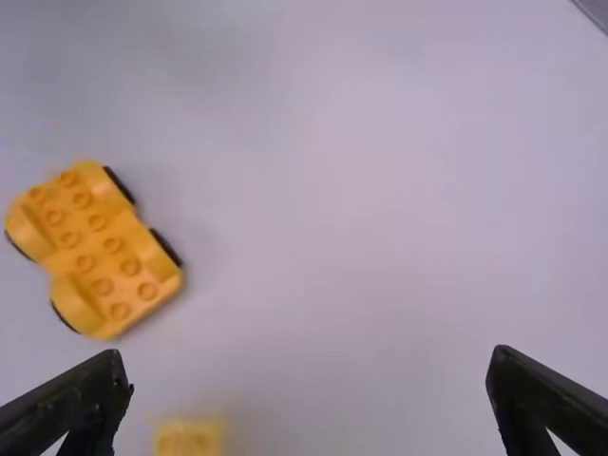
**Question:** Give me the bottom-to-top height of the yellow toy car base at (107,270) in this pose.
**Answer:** 33mm

